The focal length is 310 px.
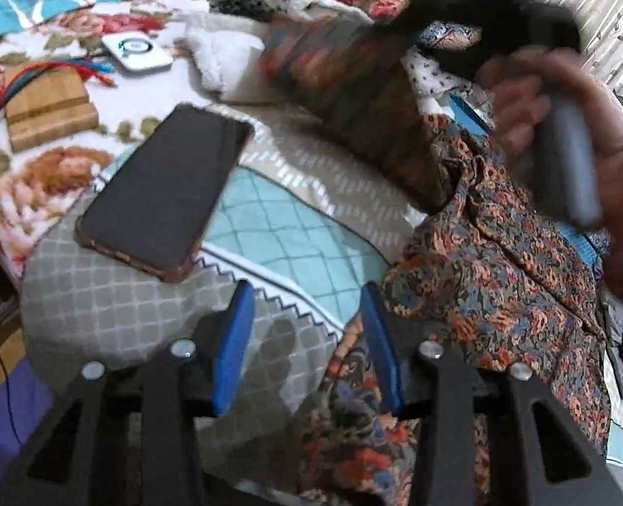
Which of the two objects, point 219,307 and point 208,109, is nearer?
point 219,307

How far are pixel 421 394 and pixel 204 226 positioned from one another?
0.504ft

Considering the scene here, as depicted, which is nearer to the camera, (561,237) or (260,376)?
(260,376)

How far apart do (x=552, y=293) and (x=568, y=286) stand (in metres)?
0.060

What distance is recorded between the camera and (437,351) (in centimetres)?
7.7

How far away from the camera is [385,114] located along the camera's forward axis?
25.3cm

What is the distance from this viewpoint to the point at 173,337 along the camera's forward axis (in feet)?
0.472

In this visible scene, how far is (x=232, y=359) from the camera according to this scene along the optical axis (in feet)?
0.279

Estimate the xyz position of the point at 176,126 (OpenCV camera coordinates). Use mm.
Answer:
(-109, -100, 219)

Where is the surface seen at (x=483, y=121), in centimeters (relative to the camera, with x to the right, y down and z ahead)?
(42.7, -31.0, 63.0)

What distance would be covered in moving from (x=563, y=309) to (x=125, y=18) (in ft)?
2.479

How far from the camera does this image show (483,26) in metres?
0.142

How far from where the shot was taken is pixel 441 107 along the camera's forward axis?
446mm

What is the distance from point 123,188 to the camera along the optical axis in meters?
0.171

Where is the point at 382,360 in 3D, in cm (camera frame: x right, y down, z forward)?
(2.0, 3.1, 8.5)

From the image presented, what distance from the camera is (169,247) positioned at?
163mm

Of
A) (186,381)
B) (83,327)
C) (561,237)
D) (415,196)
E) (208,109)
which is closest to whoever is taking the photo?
(186,381)

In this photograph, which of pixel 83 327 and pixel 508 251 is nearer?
pixel 83 327

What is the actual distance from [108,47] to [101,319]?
0.289 meters

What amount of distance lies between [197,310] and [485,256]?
0.989 feet

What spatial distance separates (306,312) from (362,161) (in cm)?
18.4

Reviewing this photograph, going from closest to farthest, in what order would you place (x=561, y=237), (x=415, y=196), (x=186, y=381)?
(x=186, y=381) → (x=415, y=196) → (x=561, y=237)

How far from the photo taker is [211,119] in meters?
0.240
